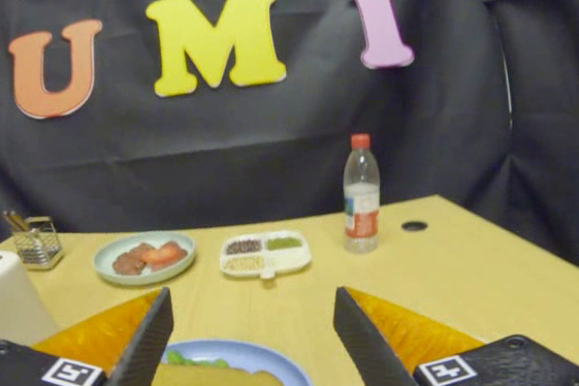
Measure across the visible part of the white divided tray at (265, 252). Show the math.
Real size ≈ 16.5 cm
Opposite edges: (219, 260), (310, 251)
Size in the image = √((310 − 219)² + (260 − 251)²) = 91 px
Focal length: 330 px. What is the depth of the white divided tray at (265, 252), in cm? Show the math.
Depth = focal length × real size / size in the image = 330 × 16.5 / 91 = 59.8 cm
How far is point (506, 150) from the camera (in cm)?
85.5
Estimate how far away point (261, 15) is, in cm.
84.6
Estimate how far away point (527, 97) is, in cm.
74.8
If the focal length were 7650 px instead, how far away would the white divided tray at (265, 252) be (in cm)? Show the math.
Depth = focal length × real size / size in the image = 7650 × 16.5 / 91 = 1387.1 cm
